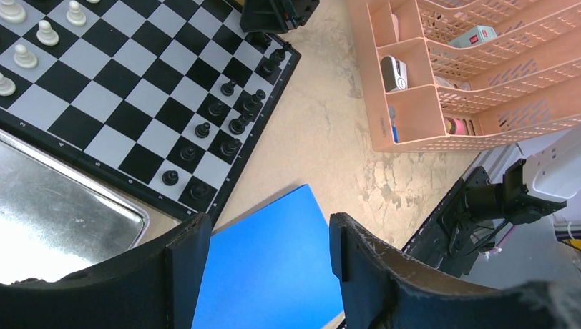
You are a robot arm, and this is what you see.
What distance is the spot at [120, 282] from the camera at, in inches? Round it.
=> 3
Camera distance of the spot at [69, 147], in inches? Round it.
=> 11
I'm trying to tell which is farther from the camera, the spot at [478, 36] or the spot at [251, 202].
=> spot at [478, 36]
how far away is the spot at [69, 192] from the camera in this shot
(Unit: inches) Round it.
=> 11
